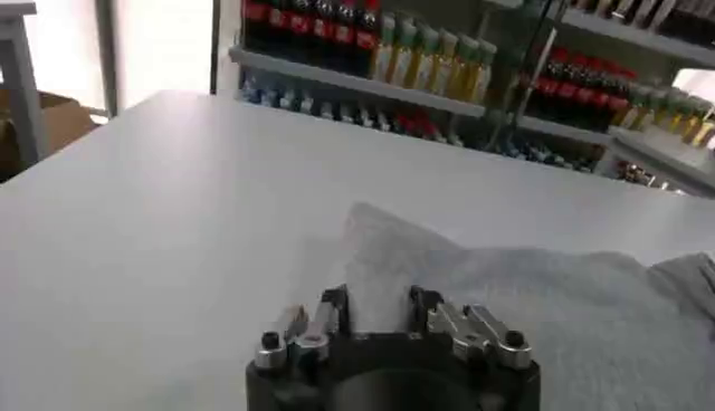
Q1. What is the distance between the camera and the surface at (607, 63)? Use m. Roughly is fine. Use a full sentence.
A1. In camera coordinates, the surface at (607, 63) has a depth of 1.40 m.

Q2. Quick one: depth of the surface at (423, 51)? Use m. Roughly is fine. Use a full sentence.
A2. Relative to the camera, the surface at (423, 51) sits at a depth of 1.23 m.

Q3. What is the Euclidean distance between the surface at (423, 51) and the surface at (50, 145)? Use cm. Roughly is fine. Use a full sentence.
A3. The Euclidean distance from the surface at (423, 51) to the surface at (50, 145) measures 150 cm.

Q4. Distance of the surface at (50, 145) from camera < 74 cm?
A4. no

